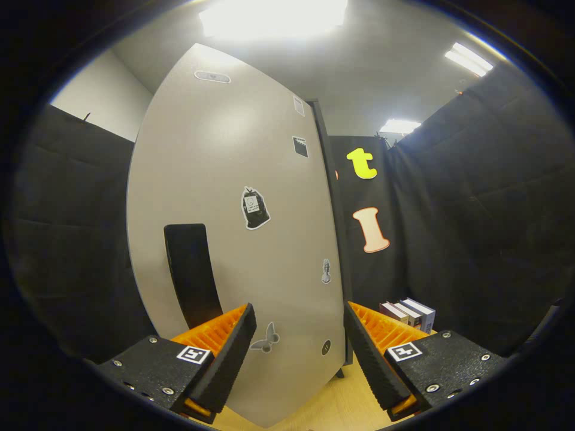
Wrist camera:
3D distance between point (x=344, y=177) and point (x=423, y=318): 102.1 centimeters.
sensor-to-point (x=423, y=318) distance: 37.2 centimeters.
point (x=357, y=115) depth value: 234.5 centimeters.
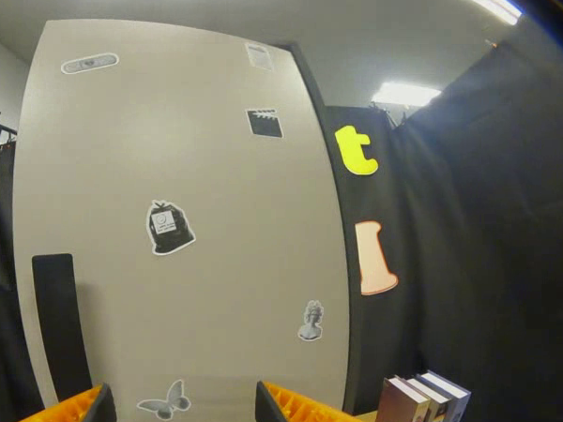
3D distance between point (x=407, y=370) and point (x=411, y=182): 84.8 centimeters.
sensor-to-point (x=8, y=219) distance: 81.1 centimeters.
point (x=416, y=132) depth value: 120.9 centimeters.
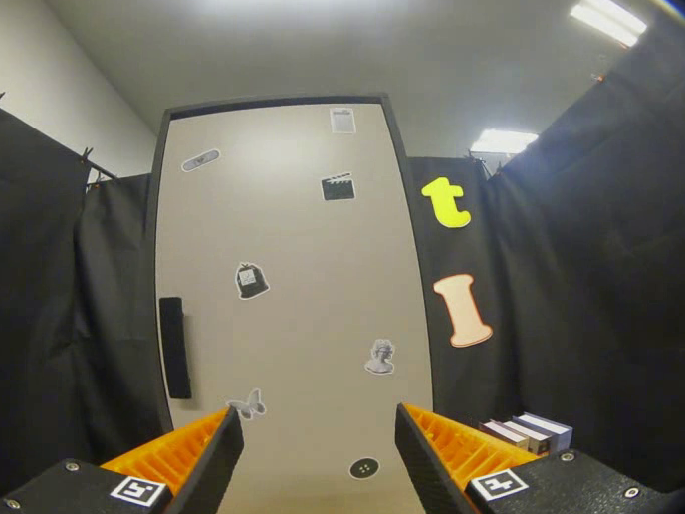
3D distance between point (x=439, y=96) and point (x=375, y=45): 79.2 centimeters.
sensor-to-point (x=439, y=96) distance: 226.8 centimeters.
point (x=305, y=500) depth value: 31.4 centimeters.
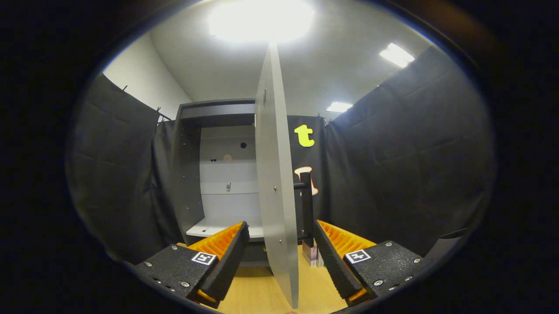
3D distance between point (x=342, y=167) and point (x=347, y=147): 19.7 centimeters.
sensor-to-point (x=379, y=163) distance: 76.8 centimeters.
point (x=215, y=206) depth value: 69.2 centimeters.
